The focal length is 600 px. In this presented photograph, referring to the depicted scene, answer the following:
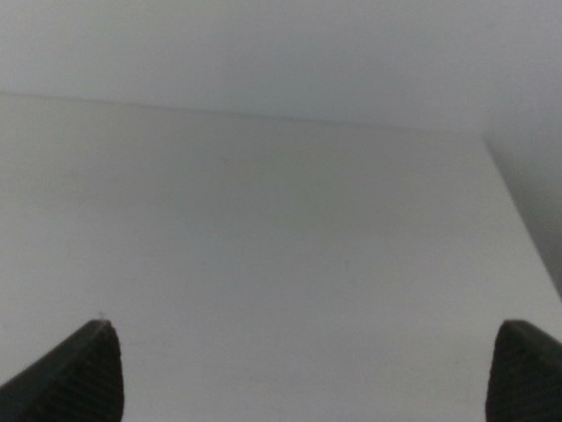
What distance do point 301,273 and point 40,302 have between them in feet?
0.566

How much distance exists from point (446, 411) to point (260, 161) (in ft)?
0.935

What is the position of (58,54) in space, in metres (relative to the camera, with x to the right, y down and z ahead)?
(-0.219, -0.154, 0.592)

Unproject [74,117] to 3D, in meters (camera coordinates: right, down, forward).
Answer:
(-0.203, -0.092, 0.591)

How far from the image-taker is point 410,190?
531mm

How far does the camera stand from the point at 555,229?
2.328 feet

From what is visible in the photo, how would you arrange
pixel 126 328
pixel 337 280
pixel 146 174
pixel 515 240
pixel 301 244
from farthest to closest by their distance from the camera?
pixel 146 174
pixel 515 240
pixel 301 244
pixel 337 280
pixel 126 328

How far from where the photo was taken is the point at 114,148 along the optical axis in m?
0.548

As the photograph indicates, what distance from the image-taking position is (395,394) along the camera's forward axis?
34.5 cm

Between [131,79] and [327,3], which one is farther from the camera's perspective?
[131,79]

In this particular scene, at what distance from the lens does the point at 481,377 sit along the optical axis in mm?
362

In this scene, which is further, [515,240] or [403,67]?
[403,67]

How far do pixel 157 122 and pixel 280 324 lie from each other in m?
0.294

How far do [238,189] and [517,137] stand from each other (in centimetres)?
31.7

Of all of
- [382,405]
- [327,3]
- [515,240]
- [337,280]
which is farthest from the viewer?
[327,3]

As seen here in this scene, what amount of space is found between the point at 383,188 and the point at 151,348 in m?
0.262

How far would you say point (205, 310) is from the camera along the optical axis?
15.19 inches

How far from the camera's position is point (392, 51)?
58.7 centimetres

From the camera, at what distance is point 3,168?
0.504 metres

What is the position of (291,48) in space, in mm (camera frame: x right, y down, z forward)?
(10, -157, 586)

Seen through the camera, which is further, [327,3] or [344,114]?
[344,114]

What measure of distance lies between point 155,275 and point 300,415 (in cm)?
14.2

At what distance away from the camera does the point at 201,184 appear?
0.511 meters
